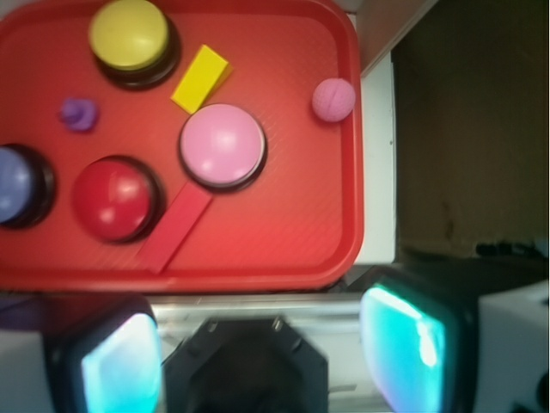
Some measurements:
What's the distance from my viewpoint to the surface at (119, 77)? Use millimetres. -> 269 mm
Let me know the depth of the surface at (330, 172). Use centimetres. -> 30.1 cm
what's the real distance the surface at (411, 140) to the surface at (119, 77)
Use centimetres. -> 32.0 cm
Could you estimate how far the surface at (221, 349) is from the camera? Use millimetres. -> 257 mm
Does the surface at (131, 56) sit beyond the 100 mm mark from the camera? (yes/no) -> yes
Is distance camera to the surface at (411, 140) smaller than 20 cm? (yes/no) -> no
